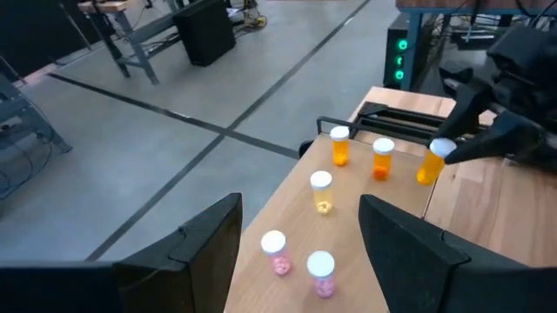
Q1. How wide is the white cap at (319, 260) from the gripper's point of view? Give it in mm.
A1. 26 millimeters, roughly.

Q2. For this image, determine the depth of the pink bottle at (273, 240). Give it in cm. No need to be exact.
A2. It's about 30 centimeters away.

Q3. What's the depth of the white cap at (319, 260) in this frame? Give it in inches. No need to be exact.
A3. Roughly 11 inches.

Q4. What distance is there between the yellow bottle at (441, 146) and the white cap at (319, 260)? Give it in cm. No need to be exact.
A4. My estimate is 18 centimeters.

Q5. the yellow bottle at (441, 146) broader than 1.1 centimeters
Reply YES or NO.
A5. YES

